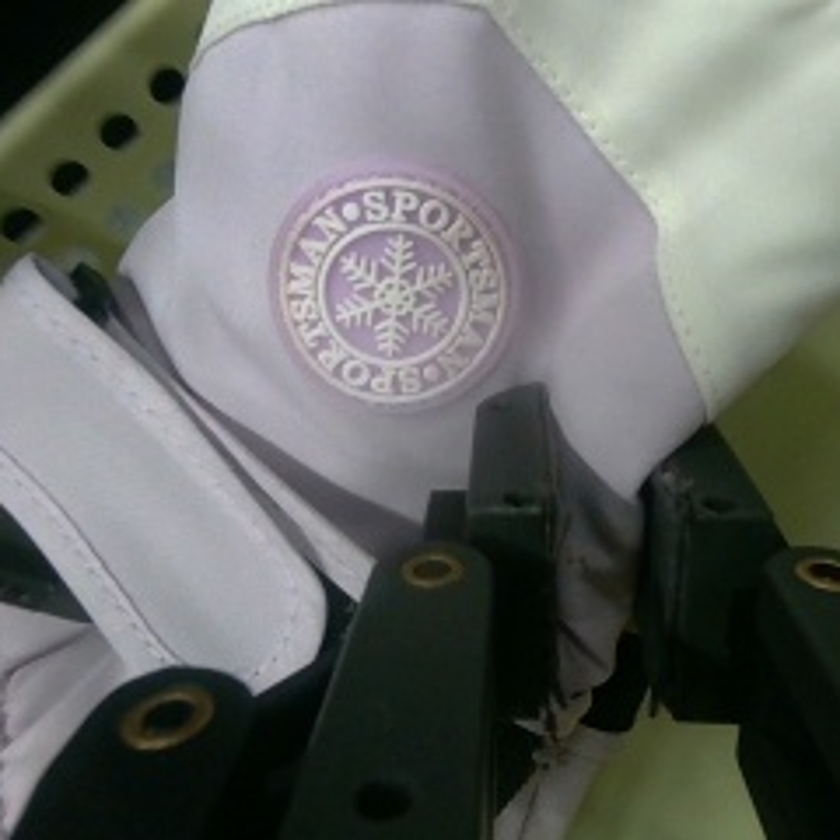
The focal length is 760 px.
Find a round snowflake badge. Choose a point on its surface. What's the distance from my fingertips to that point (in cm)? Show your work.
Where the fingertips would meet: pixel (570, 463), depth ≈ 11.2 cm
Round snowflake badge: pixel (390, 292), depth ≈ 9.2 cm
Forward = object depth - fingertip depth = 9.2 - 11.2 = -2.0 cm
Right of the fingertips ≈ -2.3 cm
Down from the fingertips ≈ -2.2 cm
Straight-line distance = √(forward² + right² + down²) = √((-2.0)² + (-2.3)² + (-2.2)²) = 3.8 cm
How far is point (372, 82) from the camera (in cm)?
8.5
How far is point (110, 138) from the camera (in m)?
0.169
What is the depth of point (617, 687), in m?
0.099
